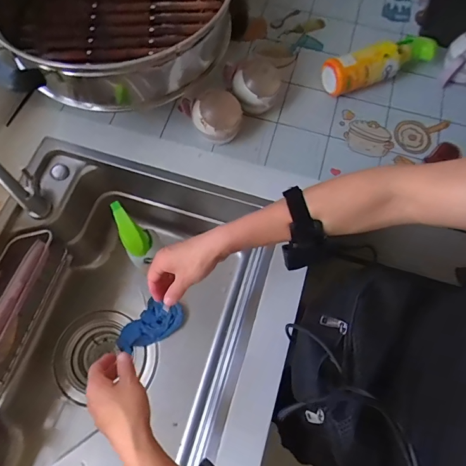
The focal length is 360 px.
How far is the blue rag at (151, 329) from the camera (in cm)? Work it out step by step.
Edges: (177, 304), (130, 354)
True size ≈ 14.1 cm
Apparent size = √((177 - 130)² + (354 - 304)²) = 69 px
Depth = focal length · true size / apparent size = 360 · 14.1 / 69 = 73.6 cm
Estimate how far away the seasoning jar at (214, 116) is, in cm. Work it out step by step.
Edges: (217, 88), (217, 144)
True size ≈ 9.6 cm
Apparent size = 144 - 88 = 56 px
Depth = focal length · true size / apparent size = 360 · 9.6 / 56 = 61.7 cm
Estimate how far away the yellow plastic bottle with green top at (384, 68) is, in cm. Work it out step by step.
Edges: (321, 83), (437, 44)
True size ≈ 23.4 cm
Apparent size = √((437 - 321)² + (83 - 44)²) = 122 px
Depth = focal length · true size / apparent size = 360 · 23.4 / 122 = 69.0 cm
